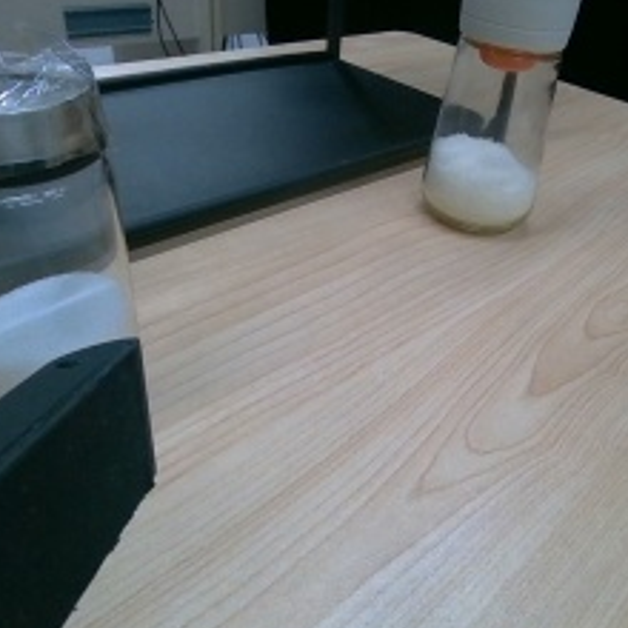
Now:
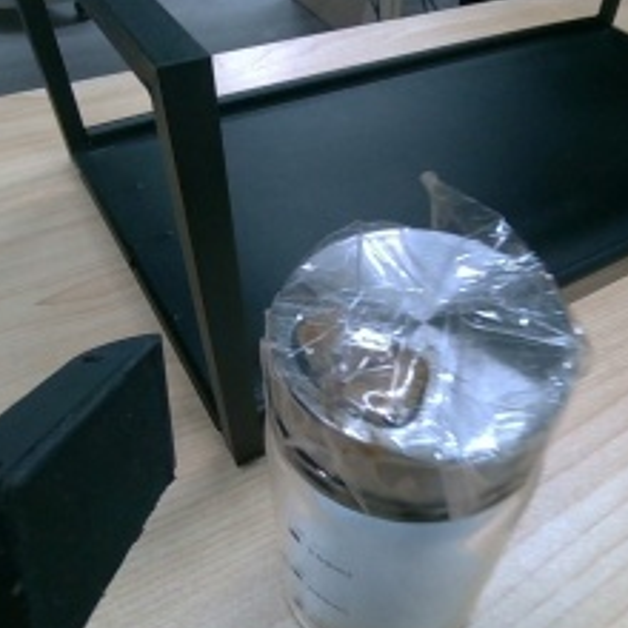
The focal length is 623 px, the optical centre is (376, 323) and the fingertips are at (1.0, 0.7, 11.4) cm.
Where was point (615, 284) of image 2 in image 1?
[301, 207]
